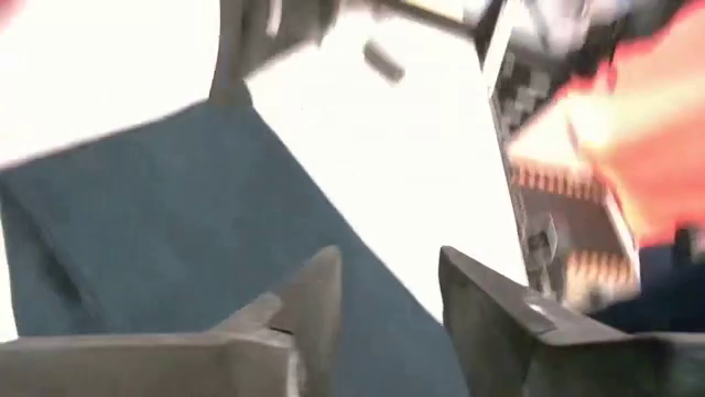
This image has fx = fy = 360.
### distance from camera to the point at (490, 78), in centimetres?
62.7 cm

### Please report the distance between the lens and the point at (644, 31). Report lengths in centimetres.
64.7 cm

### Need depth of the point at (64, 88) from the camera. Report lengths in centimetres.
35.1 cm

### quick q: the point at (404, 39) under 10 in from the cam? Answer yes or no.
no

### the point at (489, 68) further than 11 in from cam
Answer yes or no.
yes

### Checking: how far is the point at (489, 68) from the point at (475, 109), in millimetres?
120 mm

